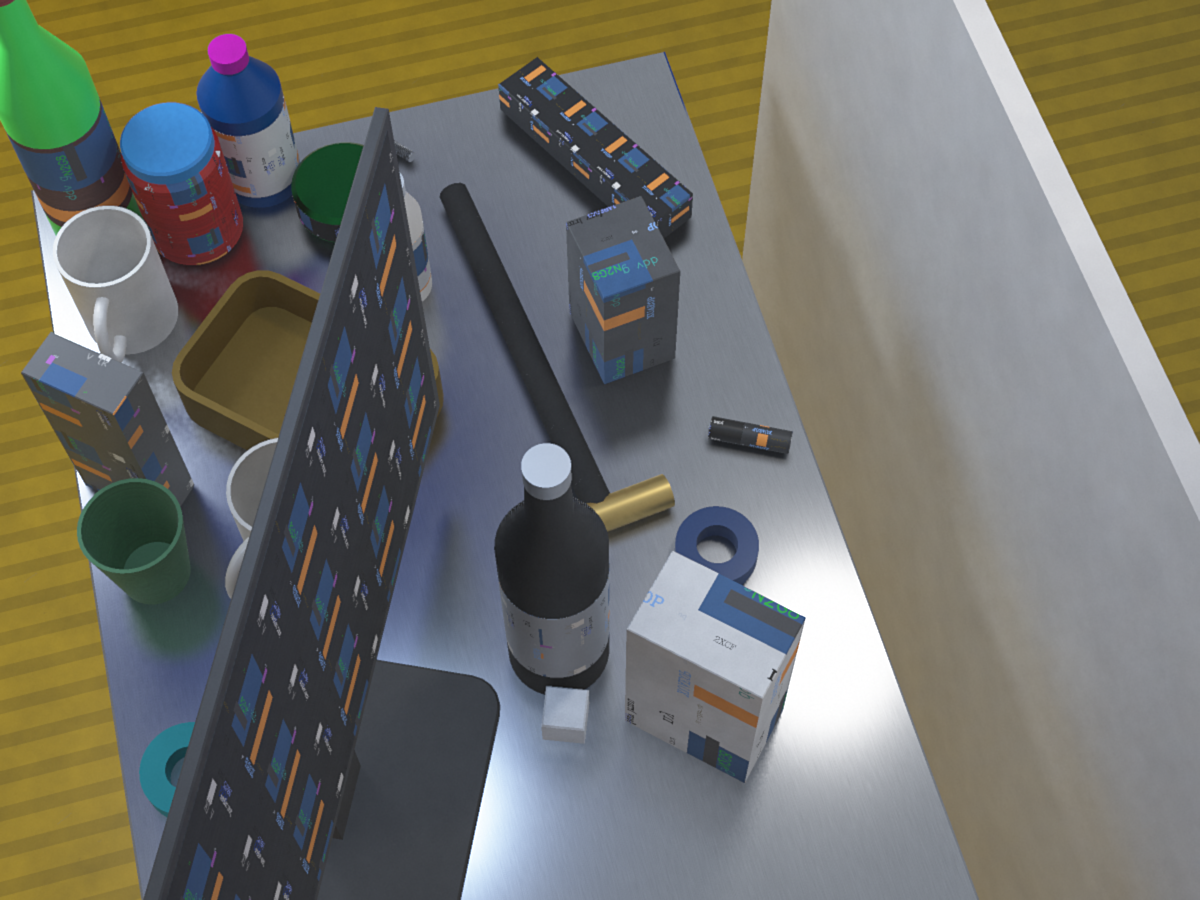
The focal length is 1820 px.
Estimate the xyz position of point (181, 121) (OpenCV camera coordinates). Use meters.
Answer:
(-0.331, -0.260, 1.435)

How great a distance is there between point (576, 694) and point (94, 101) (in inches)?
23.11

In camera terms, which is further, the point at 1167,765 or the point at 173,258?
the point at 173,258

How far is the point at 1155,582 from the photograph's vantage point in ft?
3.603

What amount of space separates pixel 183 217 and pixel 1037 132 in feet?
2.251

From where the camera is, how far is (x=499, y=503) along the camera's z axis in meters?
1.420

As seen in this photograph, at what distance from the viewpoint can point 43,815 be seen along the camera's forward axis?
7.052 ft

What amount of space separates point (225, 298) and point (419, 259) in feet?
0.518

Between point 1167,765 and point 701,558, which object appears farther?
point 701,558

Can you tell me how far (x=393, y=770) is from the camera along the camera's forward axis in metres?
1.310

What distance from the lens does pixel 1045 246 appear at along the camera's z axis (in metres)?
1.141

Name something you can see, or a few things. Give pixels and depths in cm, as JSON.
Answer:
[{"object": "battery", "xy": [750, 434], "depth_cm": 142.7}]

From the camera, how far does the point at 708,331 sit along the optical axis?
149.2 centimetres

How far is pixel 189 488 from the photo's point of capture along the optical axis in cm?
142.2

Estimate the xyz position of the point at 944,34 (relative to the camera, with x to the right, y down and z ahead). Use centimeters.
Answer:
(23.2, -28.0, 122.5)

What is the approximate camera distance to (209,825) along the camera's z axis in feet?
2.933

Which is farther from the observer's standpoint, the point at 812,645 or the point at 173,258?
the point at 173,258

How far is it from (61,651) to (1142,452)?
5.095 feet
